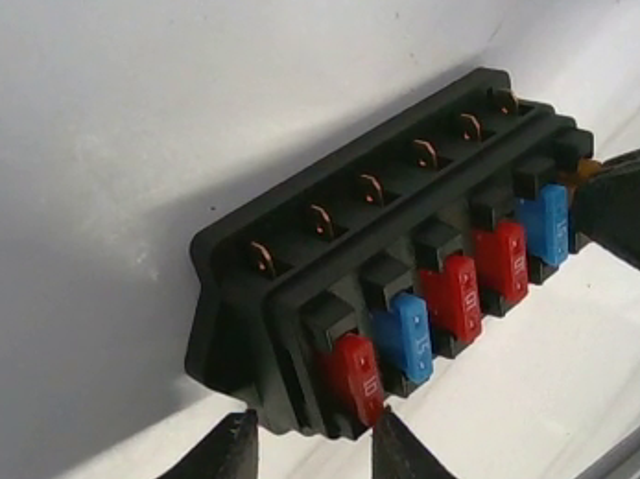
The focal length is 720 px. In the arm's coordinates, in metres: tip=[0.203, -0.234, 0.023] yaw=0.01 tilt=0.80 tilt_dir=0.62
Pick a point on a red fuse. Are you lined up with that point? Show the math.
Red fuse: at (450, 292)
Spot straight below the gripper: (284, 419)
Offset right in the picture ≈ 0.027 m
Offset up in the picture ≈ 0.027 m
Picture right, in the arm's axes = (cos(yaw), sin(yaw)) = (cos(0.01), sin(0.01)) = (1.000, 0.010)
Picture up, in the arm's axes = (-sin(yaw), cos(yaw)) = (-0.010, 1.000)
Move = offset right × picture right + offset up × picture up = 0.027 × (1.000, 0.010) + 0.027 × (-0.010, 1.000) = (0.027, 0.027) m
Goal = tip + move = (0.203, -0.234) + (0.027, 0.027) = (0.230, -0.207) m
Length of the move = √(0.027² + 0.027²) = 0.038 m
Lined up (within 0.02 m)? 0.038 ≥ 0.02, so no
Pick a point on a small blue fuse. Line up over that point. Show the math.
Small blue fuse: at (401, 328)
Spot straight below the gripper: (284, 419)
Offset right in the picture ≈ 0.013 m
Offset up in the picture ≈ 0.024 m
Picture right, in the arm's axes = (cos(yaw), sin(yaw)) = (cos(0.01), sin(0.01)) = (1.000, 0.010)
Picture up, in the arm's axes = (-sin(yaw), cos(yaw)) = (-0.010, 1.000)
Move = offset right × picture right + offset up × picture up = 0.013 × (1.000, 0.010) + 0.024 × (-0.010, 1.000) = (0.013, 0.024) m
Goal = tip + move = (0.203, -0.234) + (0.013, 0.024) = (0.216, -0.210) m
Length of the move = √(0.013² + 0.024²) = 0.027 m
Lined up before moving (within 0.02 m)? 0.027 ≥ 0.02, so no
